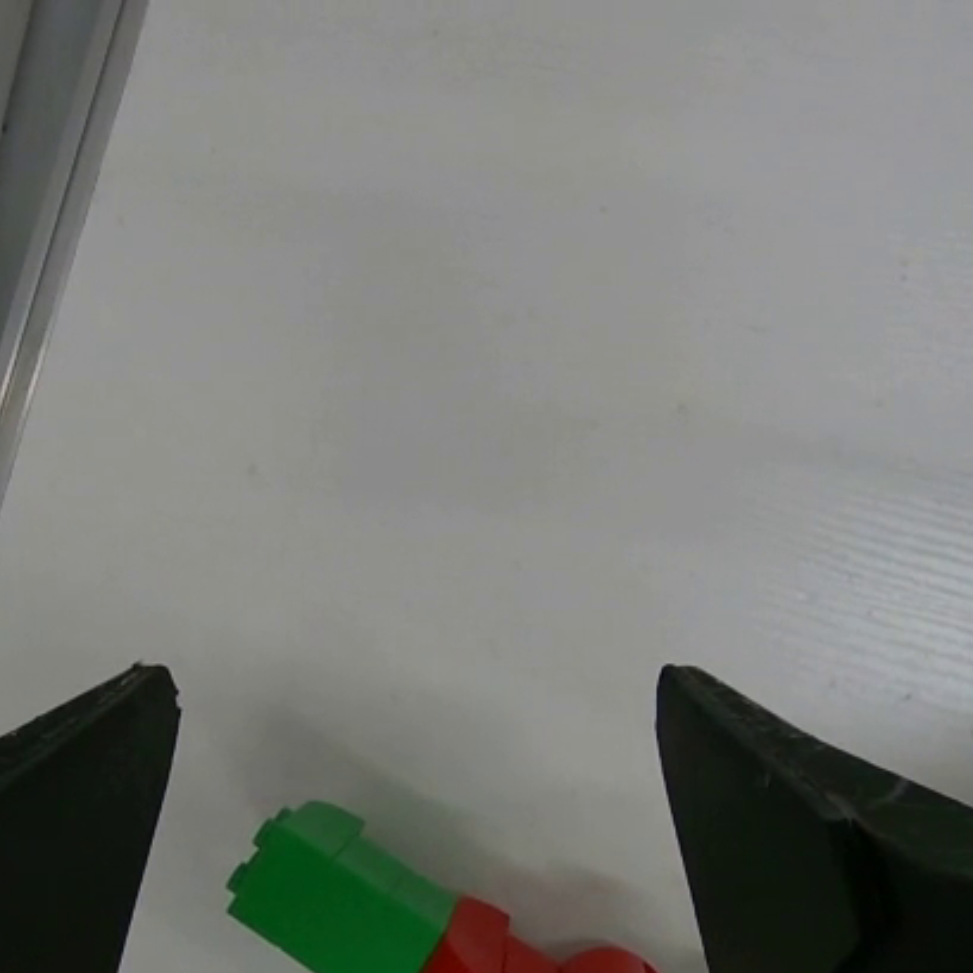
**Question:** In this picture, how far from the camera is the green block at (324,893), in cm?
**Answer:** Somewhere near 27.3 cm.

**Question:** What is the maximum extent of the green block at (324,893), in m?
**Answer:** Approximately 0.061 m.

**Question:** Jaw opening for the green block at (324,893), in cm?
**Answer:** 4.0 cm wide.

